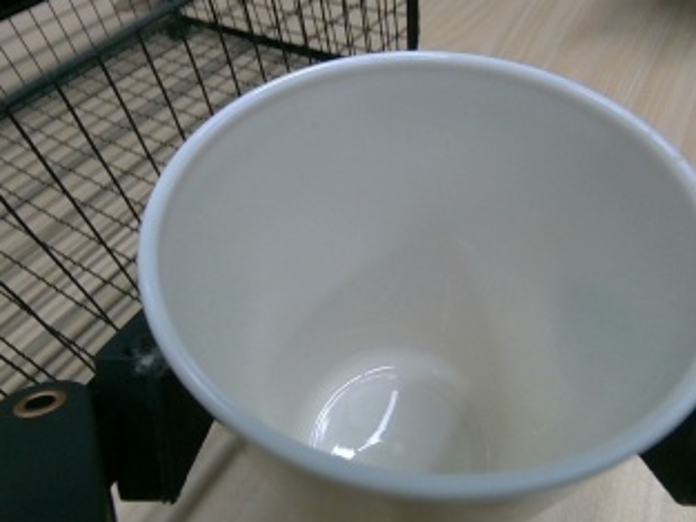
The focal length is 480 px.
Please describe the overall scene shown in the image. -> The image looks down into an empty white cup with a glossy bottom, positioned between dark gripper parts. A black wire mesh basket stands behind it to the left, and the surface beneath has a light wood grain.
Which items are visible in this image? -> A white cup, a black wire mesh basket, dark gripper parts and a light wood-grain surface are visible.
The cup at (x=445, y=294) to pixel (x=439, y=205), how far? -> 2.4 centimeters
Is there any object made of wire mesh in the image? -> Yes, there is an object made of wire mesh in the image.
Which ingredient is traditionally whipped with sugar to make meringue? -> Egg whites
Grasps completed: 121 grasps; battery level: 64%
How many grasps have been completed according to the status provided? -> 121 grasps
